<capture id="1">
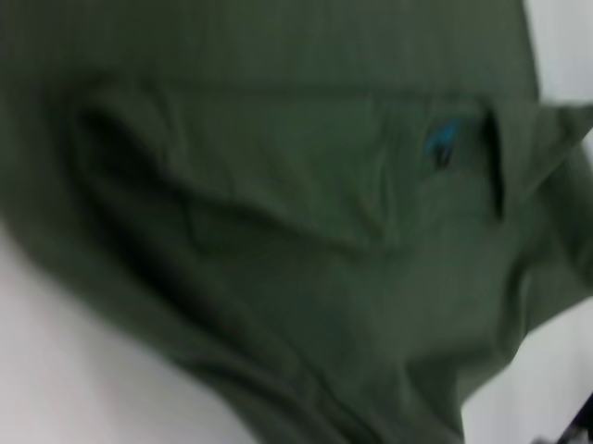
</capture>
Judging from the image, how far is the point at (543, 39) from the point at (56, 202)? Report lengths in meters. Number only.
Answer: 0.516
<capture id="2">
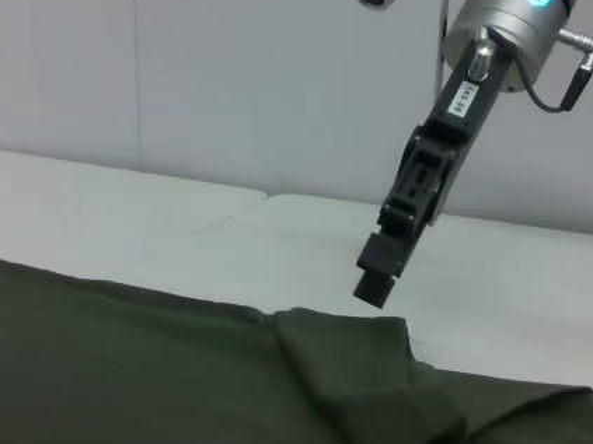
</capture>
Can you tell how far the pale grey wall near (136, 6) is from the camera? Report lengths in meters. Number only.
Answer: 0.931
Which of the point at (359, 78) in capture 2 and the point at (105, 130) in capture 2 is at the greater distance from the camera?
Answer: point at (105, 130) in capture 2
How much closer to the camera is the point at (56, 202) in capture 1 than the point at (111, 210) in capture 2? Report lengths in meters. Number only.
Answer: 0.668
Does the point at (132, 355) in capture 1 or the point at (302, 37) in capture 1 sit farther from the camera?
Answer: point at (302, 37) in capture 1
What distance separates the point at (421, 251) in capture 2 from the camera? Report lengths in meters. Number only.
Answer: 0.768
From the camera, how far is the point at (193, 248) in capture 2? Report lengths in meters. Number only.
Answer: 0.758
